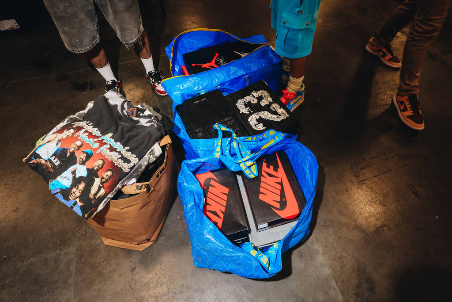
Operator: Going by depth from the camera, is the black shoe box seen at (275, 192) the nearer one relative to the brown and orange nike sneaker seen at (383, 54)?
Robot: Yes.
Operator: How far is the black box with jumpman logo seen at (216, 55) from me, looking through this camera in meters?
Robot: 1.365 m.
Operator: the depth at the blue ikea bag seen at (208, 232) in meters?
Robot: 0.865 m.
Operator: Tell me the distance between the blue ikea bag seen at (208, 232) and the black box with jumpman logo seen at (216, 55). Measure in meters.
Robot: 0.883 m.
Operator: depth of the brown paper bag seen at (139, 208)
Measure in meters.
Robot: 0.909 m.
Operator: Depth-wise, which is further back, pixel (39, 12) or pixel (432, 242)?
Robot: Pixel (39, 12).
